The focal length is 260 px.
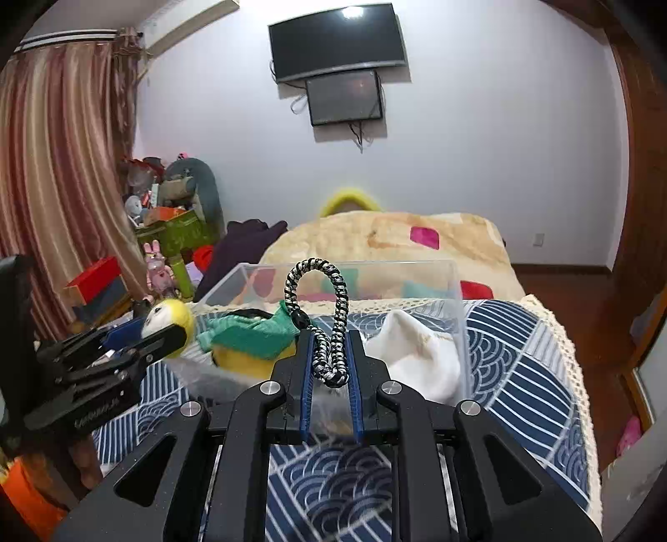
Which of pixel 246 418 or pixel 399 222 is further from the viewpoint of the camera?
pixel 399 222

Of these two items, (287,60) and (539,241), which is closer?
(287,60)

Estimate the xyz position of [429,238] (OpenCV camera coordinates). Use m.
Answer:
(0.287, -0.107, 0.669)

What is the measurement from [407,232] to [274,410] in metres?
0.685

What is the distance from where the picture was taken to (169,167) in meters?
1.533

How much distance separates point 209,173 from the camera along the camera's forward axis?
1516 mm

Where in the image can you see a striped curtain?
[54,166]

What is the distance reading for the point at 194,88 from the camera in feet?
4.190

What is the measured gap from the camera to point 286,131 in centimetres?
136.0

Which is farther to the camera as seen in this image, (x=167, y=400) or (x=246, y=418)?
(x=167, y=400)

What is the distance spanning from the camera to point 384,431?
65 mm

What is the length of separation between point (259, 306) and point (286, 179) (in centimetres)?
135.3

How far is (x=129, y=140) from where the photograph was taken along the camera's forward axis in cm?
141.8

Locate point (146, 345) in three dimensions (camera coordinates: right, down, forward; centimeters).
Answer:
(-12.1, 4.6, 14.0)

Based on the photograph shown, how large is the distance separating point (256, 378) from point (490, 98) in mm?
1637

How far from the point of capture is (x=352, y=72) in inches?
40.98

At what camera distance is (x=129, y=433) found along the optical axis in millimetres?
191

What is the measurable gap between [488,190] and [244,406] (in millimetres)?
1620
